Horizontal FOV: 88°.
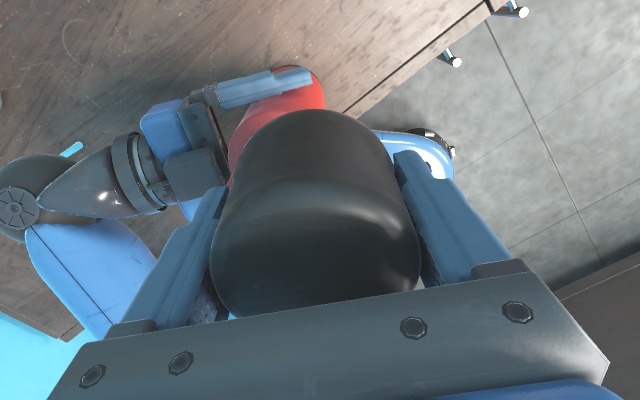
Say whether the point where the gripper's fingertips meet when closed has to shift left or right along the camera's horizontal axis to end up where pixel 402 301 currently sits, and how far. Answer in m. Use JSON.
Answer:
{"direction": "right", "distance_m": 0.018}

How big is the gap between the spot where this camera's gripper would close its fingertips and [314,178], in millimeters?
62

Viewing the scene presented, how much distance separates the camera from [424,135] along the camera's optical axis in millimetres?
1168

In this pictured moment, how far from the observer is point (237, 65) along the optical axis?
398mm

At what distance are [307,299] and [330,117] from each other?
0.233 feet

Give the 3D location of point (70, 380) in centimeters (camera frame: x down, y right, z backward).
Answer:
(3.5, -4.8, -6.4)

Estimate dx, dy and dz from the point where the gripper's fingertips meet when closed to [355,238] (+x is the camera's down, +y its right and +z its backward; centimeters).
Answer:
(1.3, 1.2, 5.9)

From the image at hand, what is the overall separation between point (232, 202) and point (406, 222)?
5.3 cm

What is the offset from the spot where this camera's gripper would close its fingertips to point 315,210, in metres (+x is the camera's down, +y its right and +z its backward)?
(0.005, 0.001, 0.064)

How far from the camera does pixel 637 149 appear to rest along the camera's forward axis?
55.31 inches

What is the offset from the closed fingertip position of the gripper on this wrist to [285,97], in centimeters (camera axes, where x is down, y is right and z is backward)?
(-7.7, -2.4, -10.3)

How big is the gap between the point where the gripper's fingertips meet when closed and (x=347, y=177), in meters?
0.060

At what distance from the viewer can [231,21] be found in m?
0.374

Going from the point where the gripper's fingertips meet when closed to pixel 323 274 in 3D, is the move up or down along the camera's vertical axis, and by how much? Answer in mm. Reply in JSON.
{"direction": "down", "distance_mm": 25}

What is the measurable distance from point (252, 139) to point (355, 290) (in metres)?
0.075

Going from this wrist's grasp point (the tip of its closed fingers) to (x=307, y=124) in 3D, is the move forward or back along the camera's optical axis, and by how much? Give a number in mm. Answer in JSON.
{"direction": "back", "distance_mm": 26}

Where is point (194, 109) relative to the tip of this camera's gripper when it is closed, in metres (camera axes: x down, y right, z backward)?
(-0.065, -0.090, -0.092)

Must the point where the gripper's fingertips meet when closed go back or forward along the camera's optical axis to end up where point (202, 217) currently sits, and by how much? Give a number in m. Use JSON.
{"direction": "back", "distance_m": 0.026}

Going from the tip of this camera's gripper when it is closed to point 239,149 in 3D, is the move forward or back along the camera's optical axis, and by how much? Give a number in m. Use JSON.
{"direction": "forward", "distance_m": 0.083}

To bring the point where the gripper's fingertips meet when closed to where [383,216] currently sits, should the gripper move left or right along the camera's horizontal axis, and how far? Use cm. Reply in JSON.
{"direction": "right", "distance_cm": 2.0}
